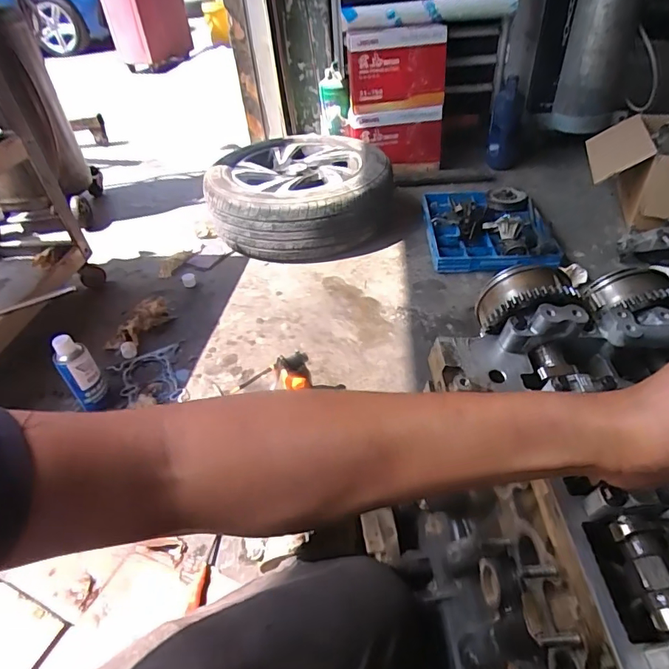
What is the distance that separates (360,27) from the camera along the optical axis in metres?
1.797

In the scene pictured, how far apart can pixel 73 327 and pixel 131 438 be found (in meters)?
1.167

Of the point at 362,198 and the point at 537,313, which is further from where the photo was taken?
the point at 362,198

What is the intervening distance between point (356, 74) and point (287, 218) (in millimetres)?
848

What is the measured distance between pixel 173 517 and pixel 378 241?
1.402 metres

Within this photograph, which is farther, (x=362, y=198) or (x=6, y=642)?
(x=362, y=198)

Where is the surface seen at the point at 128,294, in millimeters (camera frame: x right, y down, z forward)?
(-644, -126, 1471)

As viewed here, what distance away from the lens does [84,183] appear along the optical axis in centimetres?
200.8

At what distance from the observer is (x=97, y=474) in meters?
0.251

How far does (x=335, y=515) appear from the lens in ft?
0.885

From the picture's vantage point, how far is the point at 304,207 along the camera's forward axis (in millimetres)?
1411

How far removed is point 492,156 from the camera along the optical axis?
205.4cm

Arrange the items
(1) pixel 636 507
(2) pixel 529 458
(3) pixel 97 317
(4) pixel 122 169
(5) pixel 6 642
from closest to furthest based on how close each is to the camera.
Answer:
1. (2) pixel 529 458
2. (1) pixel 636 507
3. (5) pixel 6 642
4. (3) pixel 97 317
5. (4) pixel 122 169

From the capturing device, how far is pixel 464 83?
6.737ft

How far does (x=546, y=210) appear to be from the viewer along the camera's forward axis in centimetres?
174.2

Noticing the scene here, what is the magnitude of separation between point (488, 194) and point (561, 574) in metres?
1.547

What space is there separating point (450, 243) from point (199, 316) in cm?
82.5

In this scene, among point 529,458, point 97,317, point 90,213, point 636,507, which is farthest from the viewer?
point 90,213

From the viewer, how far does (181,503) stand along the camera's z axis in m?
0.261

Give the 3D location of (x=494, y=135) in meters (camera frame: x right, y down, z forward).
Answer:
(0.684, -0.851, 2.008)

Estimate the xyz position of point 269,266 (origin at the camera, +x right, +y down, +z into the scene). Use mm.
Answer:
(-210, -219, 1524)

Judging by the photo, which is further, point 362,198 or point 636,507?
point 362,198

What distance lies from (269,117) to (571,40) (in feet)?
4.328
